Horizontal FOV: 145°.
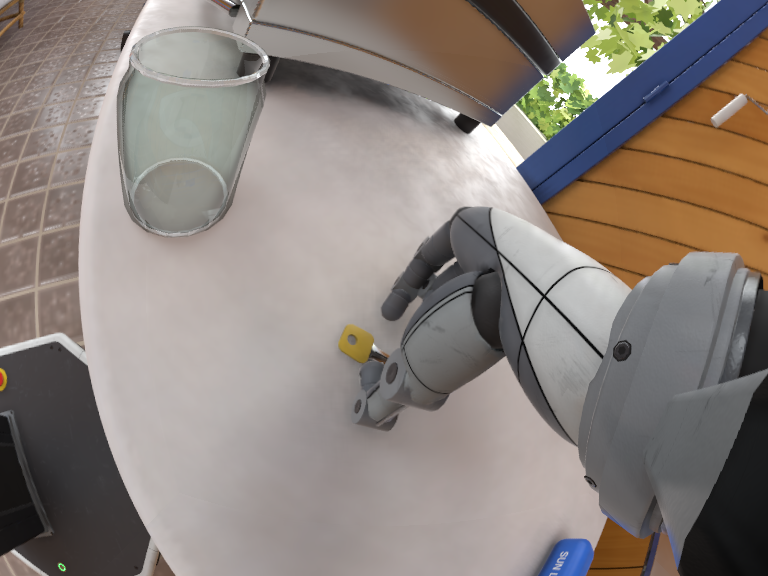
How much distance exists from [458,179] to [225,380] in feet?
1.243

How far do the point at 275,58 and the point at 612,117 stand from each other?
67.5 centimetres

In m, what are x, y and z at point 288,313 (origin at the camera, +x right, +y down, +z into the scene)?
(-0.058, 0.016, 0.179)

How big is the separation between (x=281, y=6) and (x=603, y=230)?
28.36 inches

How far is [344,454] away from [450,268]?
12.3cm

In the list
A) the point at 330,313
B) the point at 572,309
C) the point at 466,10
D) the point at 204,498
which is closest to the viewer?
the point at 572,309

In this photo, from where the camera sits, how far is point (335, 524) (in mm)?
132

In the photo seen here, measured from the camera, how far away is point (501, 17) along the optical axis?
0.261 meters

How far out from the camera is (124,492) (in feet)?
1.045

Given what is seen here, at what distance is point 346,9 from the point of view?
8.29 inches

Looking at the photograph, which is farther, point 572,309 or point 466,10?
point 466,10

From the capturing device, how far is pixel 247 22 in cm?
18.8

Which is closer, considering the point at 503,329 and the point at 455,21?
the point at 503,329

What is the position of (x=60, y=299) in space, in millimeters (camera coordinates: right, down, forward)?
(-956, 34, 526)

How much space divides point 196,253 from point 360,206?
0.145 meters

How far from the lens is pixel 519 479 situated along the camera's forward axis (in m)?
0.218

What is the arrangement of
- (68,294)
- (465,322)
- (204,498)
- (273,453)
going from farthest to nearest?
(68,294)
(273,453)
(204,498)
(465,322)

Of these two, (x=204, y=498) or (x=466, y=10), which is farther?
(x=466, y=10)

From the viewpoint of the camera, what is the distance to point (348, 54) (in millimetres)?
269

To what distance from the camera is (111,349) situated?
0.109 metres

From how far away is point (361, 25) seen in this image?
9.30 inches

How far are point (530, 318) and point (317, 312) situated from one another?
14.7 cm

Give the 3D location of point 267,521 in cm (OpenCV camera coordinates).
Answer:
(-6.0, 12.0, 11.5)
